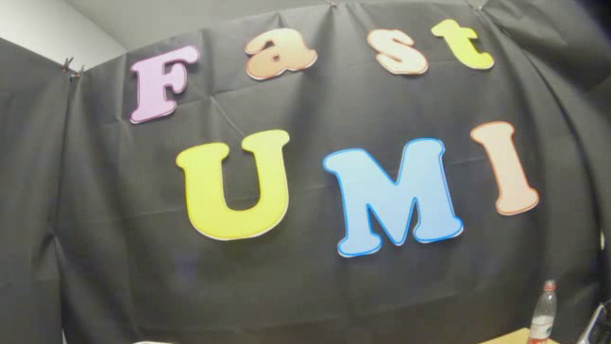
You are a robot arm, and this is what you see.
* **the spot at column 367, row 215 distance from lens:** 82.5 centimeters
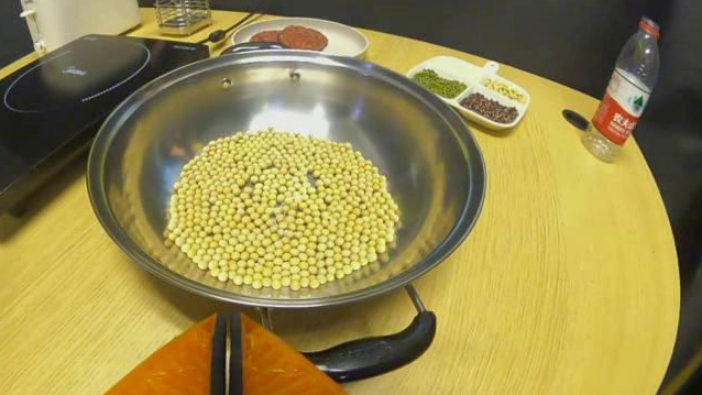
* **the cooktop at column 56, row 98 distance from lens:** 25.8 centimeters
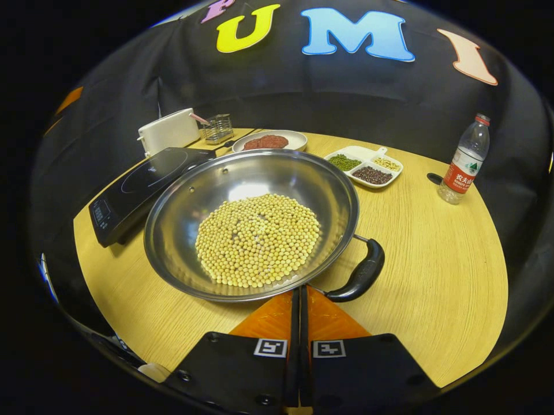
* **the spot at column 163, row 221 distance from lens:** 22.7 centimeters
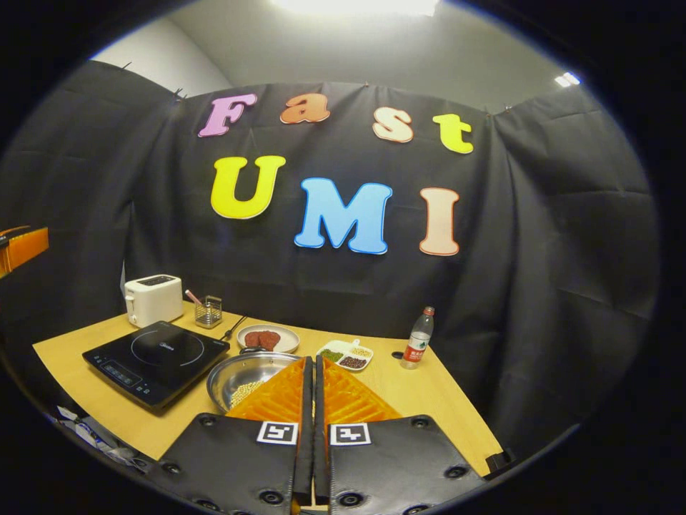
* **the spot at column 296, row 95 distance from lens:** 88.4 centimeters
